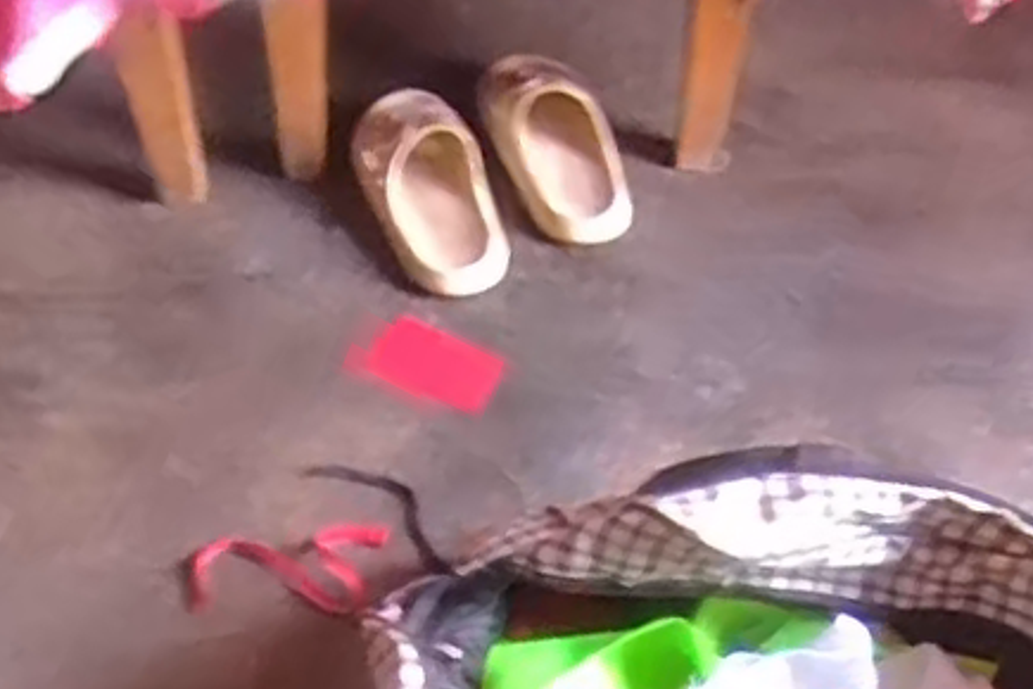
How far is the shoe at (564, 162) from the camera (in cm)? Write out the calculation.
Edges: (511, 55), (605, 244)
Real span across the view ≈ 18.1 cm
Span in the image = √((605 - 511)² + (244 - 55)²) = 211 px
Focal length ≈ 1330 px
Distance = focal length × real span / span in the image = 1330 × 18.1 / 211 = 114.1 cm
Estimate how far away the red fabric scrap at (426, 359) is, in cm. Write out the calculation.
Edges: (370, 339), (494, 395)
Real span across the view ≈ 10.8 cm
Span in the image = √((494 - 370)² + (395 - 339)²) = 136 px
Distance = focal length × real span / span in the image = 1330 × 10.8 / 136 = 105.6 cm
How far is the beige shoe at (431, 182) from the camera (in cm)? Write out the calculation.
Edges: (395, 91), (465, 300)
Real span across the view ≈ 18.5 cm
Span in the image = √((465 - 395)² + (300 - 91)²) = 220 px
Distance = focal length × real span / span in the image = 1330 × 18.5 / 220 = 111.8 cm
